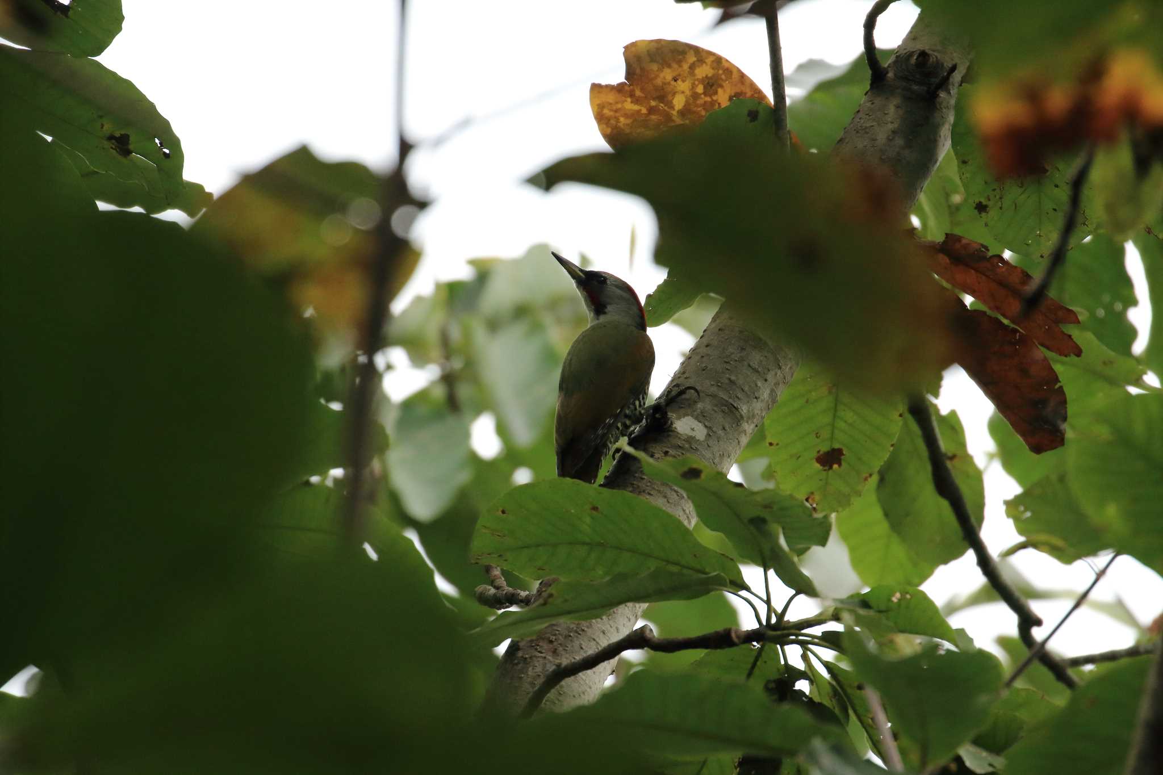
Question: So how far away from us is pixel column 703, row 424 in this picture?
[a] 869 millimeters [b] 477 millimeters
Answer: a

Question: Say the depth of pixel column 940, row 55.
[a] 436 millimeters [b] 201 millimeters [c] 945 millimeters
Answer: c

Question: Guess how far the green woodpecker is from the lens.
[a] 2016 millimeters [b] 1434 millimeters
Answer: b

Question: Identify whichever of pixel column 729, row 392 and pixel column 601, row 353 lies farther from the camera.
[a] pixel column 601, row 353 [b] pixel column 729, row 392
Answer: a

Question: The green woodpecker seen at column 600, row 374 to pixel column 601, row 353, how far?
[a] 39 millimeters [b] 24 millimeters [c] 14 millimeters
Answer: a

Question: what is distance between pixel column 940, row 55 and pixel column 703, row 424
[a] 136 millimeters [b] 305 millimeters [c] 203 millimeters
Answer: b

